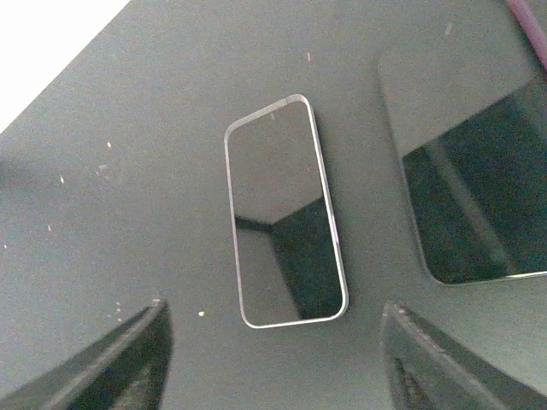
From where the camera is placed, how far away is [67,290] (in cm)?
33.6

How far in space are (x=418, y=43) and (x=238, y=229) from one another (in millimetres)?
158

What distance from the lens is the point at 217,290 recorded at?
23.5 cm

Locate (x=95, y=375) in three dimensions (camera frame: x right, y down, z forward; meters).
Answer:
(-0.033, 0.031, 0.061)

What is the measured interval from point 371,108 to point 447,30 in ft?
0.180

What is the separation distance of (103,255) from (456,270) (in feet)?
0.965

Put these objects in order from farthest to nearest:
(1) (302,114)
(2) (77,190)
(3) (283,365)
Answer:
(2) (77,190)
(1) (302,114)
(3) (283,365)

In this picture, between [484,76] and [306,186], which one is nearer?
[484,76]

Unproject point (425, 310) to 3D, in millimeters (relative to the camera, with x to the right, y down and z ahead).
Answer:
(74, 51, 164)

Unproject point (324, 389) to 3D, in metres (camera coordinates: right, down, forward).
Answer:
(0.027, 0.100, 0.183)

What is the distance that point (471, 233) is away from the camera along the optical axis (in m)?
0.156

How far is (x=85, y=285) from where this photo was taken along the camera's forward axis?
322mm

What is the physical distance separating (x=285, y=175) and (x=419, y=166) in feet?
0.276

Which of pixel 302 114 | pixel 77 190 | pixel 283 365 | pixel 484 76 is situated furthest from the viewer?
pixel 77 190

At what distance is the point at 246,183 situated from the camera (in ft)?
0.789

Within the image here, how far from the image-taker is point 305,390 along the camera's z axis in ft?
0.617

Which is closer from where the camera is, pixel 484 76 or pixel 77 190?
pixel 484 76

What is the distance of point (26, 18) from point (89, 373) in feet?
1.611

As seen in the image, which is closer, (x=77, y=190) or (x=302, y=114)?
(x=302, y=114)

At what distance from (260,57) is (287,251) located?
6.01 inches

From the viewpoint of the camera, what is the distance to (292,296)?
0.202 meters

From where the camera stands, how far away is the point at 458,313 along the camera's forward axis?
0.515 feet

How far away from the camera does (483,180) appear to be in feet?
0.515
